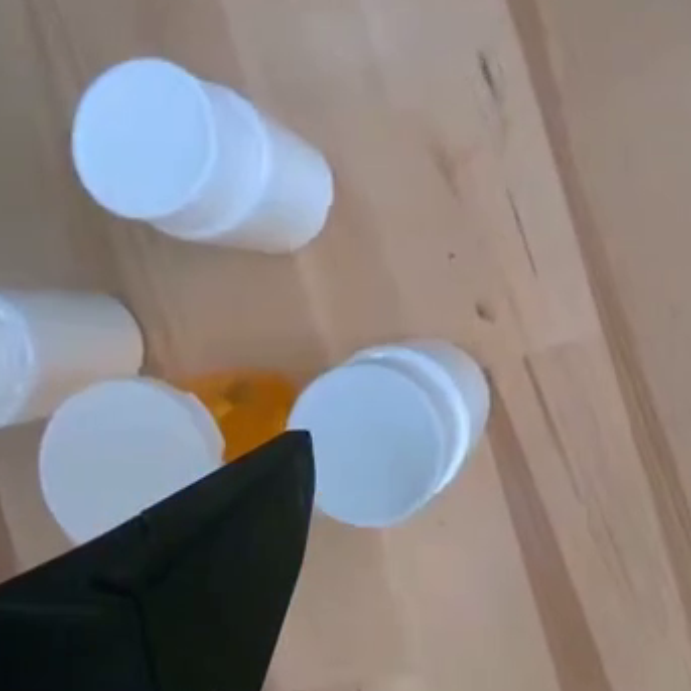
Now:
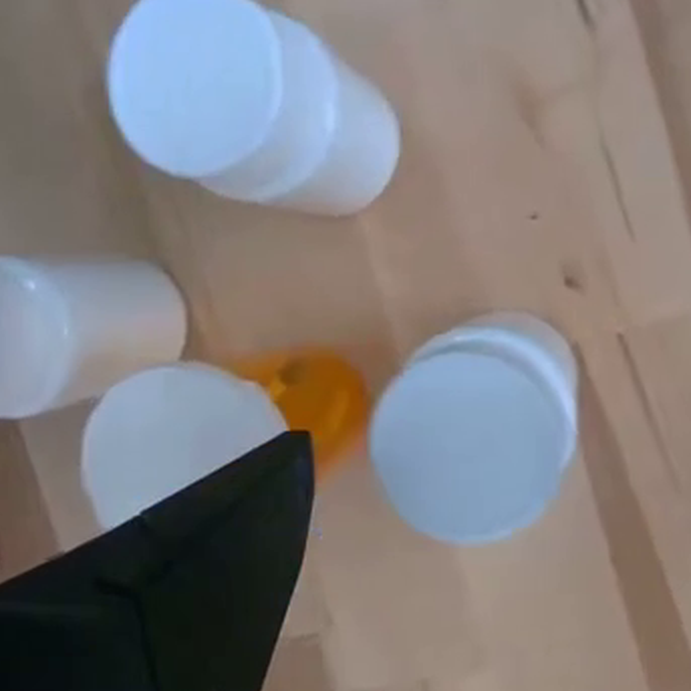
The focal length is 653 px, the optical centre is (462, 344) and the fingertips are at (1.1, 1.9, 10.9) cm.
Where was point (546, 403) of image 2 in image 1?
[435, 409]
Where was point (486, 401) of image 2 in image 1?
[384, 407]
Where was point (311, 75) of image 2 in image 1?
[243, 136]
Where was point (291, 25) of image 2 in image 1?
[227, 95]
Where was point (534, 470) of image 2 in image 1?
[425, 465]
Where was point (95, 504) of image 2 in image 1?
[54, 515]
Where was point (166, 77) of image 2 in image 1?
[122, 139]
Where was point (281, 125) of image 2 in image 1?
[217, 176]
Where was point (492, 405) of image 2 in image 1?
[389, 410]
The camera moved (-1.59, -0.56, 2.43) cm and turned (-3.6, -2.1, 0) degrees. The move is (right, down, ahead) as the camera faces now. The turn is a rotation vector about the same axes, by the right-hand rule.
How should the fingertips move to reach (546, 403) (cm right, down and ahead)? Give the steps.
Match in image 1: (435, 409)
Lens distortion: small
Corrected for the turn = (435, 409) rotated by (3.6, 2.1, 0) degrees = (459, 368)
Shift in x = 459 - 546 = -87 px
Pixels from centre = 459 - 462 = -3 px
Depth = (focal length × move right - pixels from centre × move ahead) / shift = (653 × (-1.59) - (-3) × 2.43) / (-87) = (-1038.27 - (-7.29)) / (-87) = -1030.98 / (-87) = 11.9 cm
Right of the camera = (x - centre x) × depth / focal length = (546 - 462) × 11.9 / 653 = 1.5 cm
Down from the camera = (y - centre y) × depth / focal length = (403 - 344) × 11.9 / 653 = 1.1 cm
From the fingertips = (right, down, depth) - fingertips = (1.5, 1.1, 11.9) - (1.1, 1.9, 10.9) = (0.4, -0.8, 1.0) cm
Is that point where the fingertips would close? maybe
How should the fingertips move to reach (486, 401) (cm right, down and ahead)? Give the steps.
Match in image 1: (384, 407)
Lens distortion: small
Corrected for the turn = (384, 407) rotated by (3.6, 2.1, 0) degrees = (408, 366)
Shift in x = 408 - 486 = -78 px
Pixels from centre = 408 - 462 = -54 px
Depth = (focal length × move right - pixels from centre × move ahead) / shift = (653 × (-1.59) - (-54) × 2.43) / (-78) = (-1038.27 - (-131.22)) / (-78) = -907.05 / (-78) = 11.6 cm
Right of the camera = (x - centre x) × depth / focal length = (486 - 462) × 11.6 / 653 = 0.4 cm
Down from the camera = (y - centre y) × depth / focal length = (401 - 344) × 11.6 / 653 = 1.0 cm
From the fingertips = (right, down, depth) - fingertips = (0.4, 1.0, 11.6) - (1.1, 1.9, 10.9) = (-0.7, -0.9, 0.7) cm
Is that point where the fingertips would close? maybe
